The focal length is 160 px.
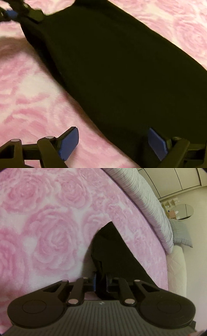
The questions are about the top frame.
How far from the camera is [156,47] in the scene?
24.3 cm

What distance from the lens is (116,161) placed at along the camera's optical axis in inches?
6.46

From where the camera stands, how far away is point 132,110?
0.564 ft

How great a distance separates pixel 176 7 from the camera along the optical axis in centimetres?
35.0

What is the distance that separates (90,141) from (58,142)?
8.6 centimetres

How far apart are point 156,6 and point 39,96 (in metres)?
0.320

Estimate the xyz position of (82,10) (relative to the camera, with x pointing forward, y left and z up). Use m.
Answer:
(0.272, 0.039, 0.135)

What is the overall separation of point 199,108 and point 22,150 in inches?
8.23

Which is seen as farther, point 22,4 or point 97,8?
point 97,8

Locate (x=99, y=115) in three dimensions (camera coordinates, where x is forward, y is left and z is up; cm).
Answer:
(18.3, 0.4, -3.6)

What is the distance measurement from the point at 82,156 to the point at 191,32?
325 millimetres

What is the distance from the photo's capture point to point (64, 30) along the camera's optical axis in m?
0.245

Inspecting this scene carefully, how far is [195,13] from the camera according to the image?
355 mm

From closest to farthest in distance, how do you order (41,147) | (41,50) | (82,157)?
(41,147) < (82,157) < (41,50)

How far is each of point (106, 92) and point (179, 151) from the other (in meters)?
0.121

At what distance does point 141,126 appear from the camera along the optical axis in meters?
0.165

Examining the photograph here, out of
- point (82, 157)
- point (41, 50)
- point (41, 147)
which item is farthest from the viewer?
point (41, 50)

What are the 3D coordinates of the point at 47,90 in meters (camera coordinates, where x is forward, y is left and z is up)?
(0.198, 0.072, -0.007)

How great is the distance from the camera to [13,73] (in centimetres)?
20.4

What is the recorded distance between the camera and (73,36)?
24.0cm

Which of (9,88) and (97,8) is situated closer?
(9,88)

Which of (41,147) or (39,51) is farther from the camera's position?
(39,51)
